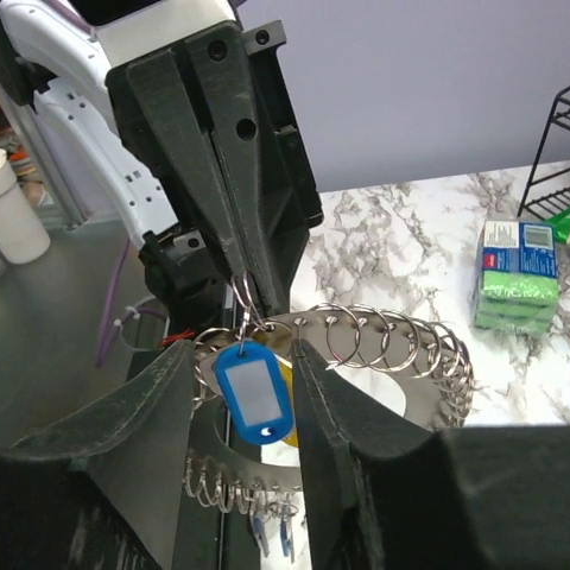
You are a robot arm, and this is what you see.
<question>Which way would a fan aimed from the green sponge pack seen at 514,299 at the blue tag seen at 248,373 push the air, left or right as seen by the camera?</question>
<answer>left</answer>
<question>Looking at a see-through print of this image from the printed side, is the blue tag seen at 248,373 to the left or right of the green sponge pack?</question>
<answer>left</answer>
